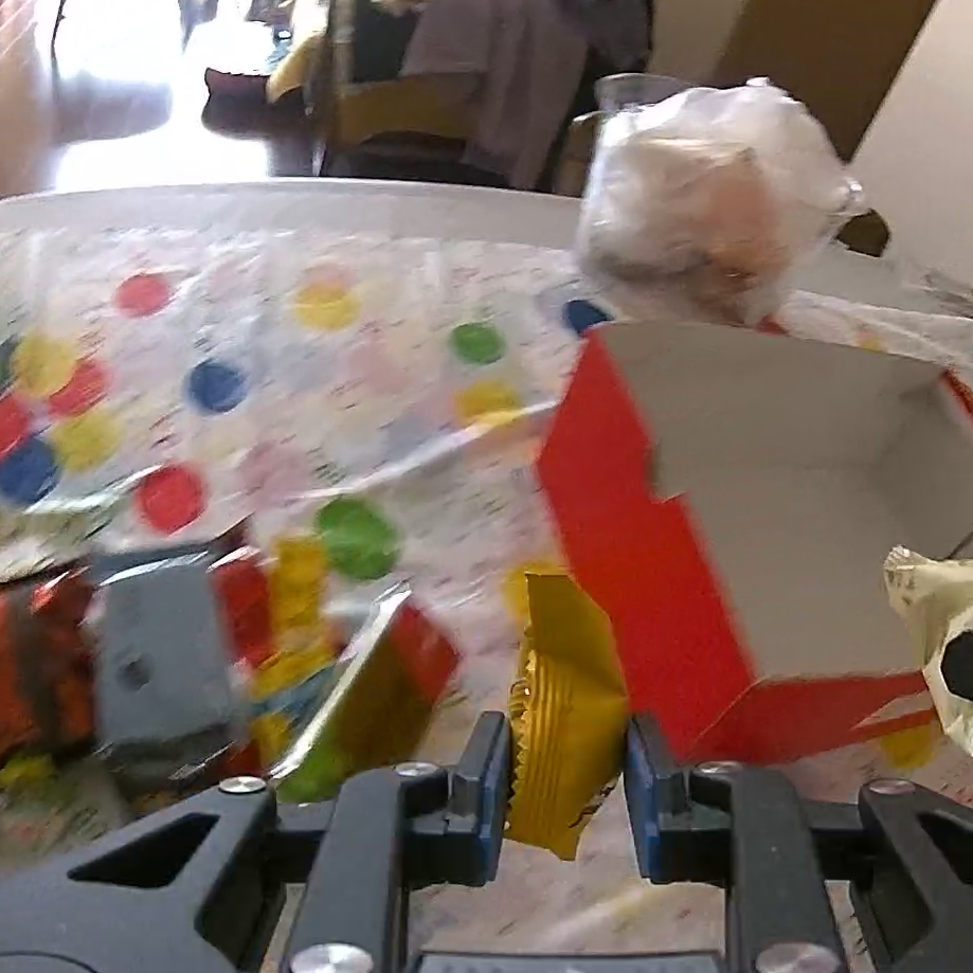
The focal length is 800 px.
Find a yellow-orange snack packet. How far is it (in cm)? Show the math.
Location: (565, 695)
Endpoints: (508, 708), (625, 723)
Size in the image = √((625 − 508)² + (723 − 708)²) = 118 px
Real size ≈ 2.1 cm
Depth = focal length × real size / size in the image = 800 × 2.1 / 118 = 14.2 cm
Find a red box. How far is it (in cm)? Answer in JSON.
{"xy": [731, 484], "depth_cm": 51.1}
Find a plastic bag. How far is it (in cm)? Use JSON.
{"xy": [713, 193], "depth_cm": 51.2}
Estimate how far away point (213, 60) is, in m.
2.122
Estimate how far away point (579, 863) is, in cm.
32.9
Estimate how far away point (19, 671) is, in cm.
25.3
